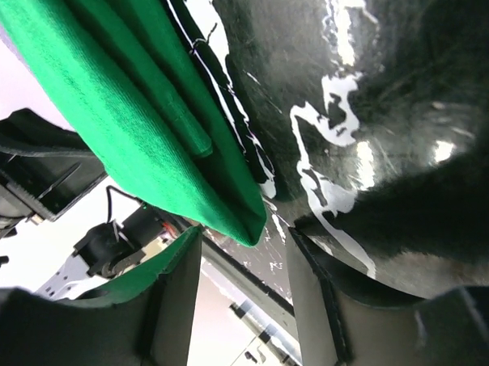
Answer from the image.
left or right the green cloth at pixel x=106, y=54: left
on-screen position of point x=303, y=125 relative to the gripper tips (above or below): above
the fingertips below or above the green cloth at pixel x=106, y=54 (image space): below
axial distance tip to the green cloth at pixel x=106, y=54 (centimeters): 0.9
